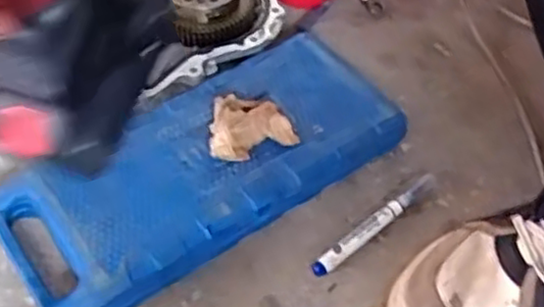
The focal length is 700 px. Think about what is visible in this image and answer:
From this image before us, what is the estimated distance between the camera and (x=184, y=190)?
1.723 feet

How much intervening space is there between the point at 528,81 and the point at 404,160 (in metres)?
0.157

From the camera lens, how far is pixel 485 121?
61.5cm

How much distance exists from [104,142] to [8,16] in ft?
0.269

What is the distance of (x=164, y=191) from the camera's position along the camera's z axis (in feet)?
1.719

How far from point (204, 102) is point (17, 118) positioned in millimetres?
221

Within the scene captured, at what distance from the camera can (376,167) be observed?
23.22 inches

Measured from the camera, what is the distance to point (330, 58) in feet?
2.114

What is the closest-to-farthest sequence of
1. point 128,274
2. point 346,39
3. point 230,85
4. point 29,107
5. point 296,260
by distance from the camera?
point 29,107 < point 128,274 < point 296,260 < point 230,85 < point 346,39

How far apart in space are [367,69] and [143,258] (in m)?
0.292

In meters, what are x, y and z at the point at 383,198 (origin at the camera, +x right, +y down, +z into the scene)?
(0.091, 0.036, 0.571)

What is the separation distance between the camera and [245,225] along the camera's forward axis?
521 millimetres

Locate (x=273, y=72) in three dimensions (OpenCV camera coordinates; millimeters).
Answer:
(1, -70, 605)

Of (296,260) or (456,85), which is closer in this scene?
(296,260)

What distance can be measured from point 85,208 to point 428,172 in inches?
10.83

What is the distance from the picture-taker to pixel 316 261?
0.522 m

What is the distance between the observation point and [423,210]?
1.853 ft

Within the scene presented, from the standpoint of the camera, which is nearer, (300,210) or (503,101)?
(300,210)

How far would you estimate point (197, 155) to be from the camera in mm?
547

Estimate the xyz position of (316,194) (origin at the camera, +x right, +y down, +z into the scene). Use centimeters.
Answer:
(3.6, 3.3, 56.2)

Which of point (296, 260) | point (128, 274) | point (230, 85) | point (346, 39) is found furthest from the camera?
point (346, 39)

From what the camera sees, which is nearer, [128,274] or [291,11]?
[128,274]

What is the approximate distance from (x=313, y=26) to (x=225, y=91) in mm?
161
